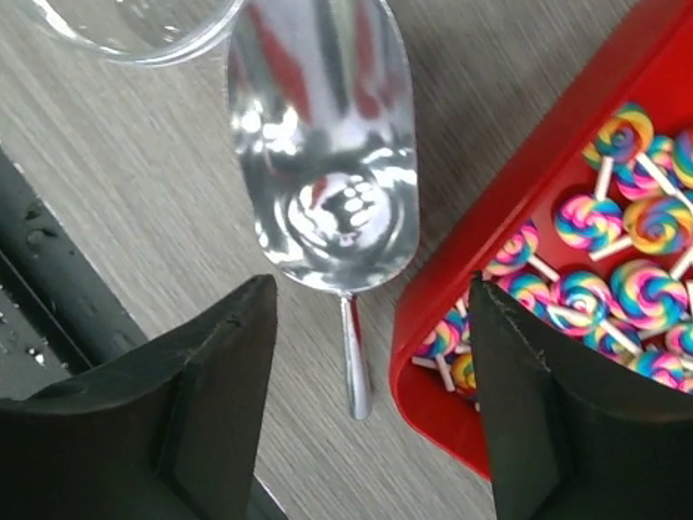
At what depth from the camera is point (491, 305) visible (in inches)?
4.65

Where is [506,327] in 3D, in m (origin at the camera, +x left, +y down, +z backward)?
(-0.029, 0.012, -0.104)

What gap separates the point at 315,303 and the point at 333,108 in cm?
10.2

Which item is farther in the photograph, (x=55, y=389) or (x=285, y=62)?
(x=285, y=62)

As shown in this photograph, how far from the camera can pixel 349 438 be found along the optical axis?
0.273 metres

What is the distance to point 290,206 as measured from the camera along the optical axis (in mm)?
197

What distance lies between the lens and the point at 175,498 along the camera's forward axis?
0.256 feet

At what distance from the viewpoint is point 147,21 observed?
0.224 m

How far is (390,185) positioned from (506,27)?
7.9 centimetres

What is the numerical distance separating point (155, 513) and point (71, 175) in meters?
0.210

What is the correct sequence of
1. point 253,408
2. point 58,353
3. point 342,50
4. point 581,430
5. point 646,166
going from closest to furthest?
point 581,430, point 253,408, point 342,50, point 646,166, point 58,353

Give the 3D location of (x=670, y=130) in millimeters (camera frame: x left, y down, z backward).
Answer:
(-122, -48, -207)

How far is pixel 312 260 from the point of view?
0.695 feet

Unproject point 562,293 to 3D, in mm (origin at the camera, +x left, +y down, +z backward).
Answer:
(-86, 13, -228)

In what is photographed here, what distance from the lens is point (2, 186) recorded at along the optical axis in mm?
273

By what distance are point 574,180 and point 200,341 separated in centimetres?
16.8

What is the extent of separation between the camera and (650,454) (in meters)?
0.048

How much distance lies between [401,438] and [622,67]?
0.600ft

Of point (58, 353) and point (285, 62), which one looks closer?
point (285, 62)

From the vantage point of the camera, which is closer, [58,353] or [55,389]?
[55,389]

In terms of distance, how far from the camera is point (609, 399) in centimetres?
6.9

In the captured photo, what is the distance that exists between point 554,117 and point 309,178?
91 millimetres

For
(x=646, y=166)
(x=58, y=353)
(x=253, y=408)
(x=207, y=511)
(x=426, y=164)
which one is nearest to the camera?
(x=207, y=511)
